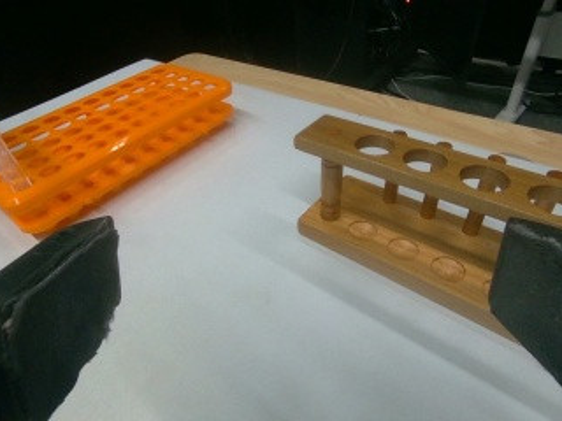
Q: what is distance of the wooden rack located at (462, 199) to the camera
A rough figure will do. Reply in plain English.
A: Measured from the camera, the wooden rack located at (462, 199) is 7 in away.
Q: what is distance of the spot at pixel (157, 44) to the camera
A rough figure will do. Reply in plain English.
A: Measured from the camera, the spot at pixel (157, 44) is 54 in away.
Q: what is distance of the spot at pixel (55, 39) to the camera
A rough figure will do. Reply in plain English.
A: Measured from the camera, the spot at pixel (55, 39) is 41 in away.
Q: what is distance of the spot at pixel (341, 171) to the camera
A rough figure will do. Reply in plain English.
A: Measured from the camera, the spot at pixel (341, 171) is 10 in away.
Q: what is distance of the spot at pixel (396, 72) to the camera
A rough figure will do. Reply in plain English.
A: Measured from the camera, the spot at pixel (396, 72) is 76 in away.
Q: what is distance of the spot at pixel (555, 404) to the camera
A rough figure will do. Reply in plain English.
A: Measured from the camera, the spot at pixel (555, 404) is 8 in away.
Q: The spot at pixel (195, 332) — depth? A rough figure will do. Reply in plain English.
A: The camera is separated from the spot at pixel (195, 332) by 9 in.
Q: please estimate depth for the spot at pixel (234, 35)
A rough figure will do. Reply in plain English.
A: The estimated depth of the spot at pixel (234, 35) from the camera is 60 in.
